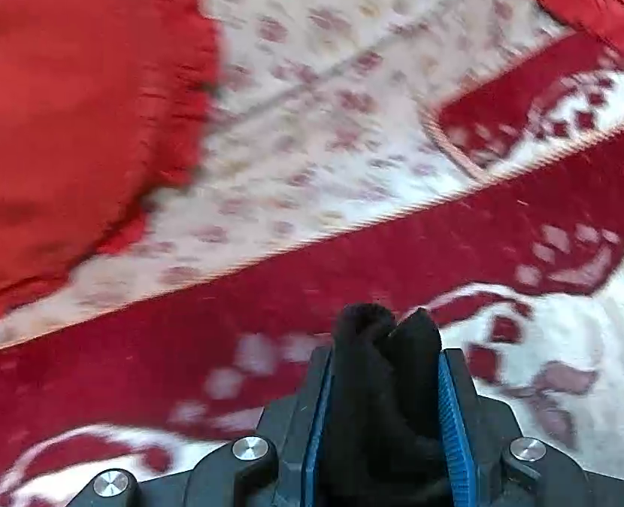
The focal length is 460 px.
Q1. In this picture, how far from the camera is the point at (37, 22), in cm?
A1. approx. 25.5 cm

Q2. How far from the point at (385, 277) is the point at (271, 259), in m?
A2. approx. 0.088 m

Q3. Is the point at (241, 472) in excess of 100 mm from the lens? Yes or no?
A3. no

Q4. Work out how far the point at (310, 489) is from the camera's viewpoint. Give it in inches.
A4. approx. 2.9 in

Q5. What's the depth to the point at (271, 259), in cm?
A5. approx. 35.5 cm

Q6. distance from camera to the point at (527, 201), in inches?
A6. approx. 15.4 in

